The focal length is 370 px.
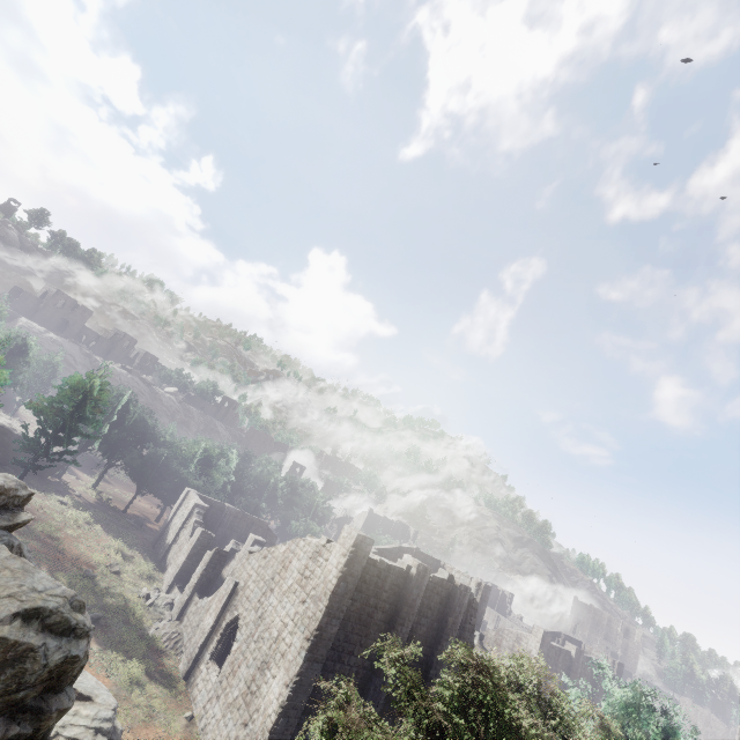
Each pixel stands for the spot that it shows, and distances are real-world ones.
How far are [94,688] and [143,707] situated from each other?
5.58 m

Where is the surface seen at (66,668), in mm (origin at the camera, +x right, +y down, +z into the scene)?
(-5380, 5298, 6559)

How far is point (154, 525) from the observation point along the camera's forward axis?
156 feet

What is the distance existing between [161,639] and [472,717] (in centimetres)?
2396

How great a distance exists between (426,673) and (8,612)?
23362 millimetres

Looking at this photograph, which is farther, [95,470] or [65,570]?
[95,470]

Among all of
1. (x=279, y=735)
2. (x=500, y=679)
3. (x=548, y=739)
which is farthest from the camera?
(x=279, y=735)

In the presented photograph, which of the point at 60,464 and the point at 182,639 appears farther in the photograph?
the point at 60,464

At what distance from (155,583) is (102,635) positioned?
10.3 m

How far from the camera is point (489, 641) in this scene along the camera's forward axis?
43125mm

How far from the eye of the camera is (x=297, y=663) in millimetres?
17359

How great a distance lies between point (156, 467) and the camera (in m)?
44.6

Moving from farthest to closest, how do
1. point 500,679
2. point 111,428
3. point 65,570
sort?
point 111,428, point 65,570, point 500,679

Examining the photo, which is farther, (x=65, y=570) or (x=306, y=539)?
(x=65, y=570)

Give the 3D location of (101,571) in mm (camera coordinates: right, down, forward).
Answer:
(-20503, 15388, 28219)

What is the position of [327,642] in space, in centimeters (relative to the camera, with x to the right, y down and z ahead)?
(-205, 1325, 1800)

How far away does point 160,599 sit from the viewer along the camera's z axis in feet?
95.2

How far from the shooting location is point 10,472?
112 feet

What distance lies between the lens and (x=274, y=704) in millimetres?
16953

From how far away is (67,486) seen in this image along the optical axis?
131ft

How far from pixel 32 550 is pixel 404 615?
25.2m

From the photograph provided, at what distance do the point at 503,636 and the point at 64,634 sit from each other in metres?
48.2

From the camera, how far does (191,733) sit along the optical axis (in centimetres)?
1941
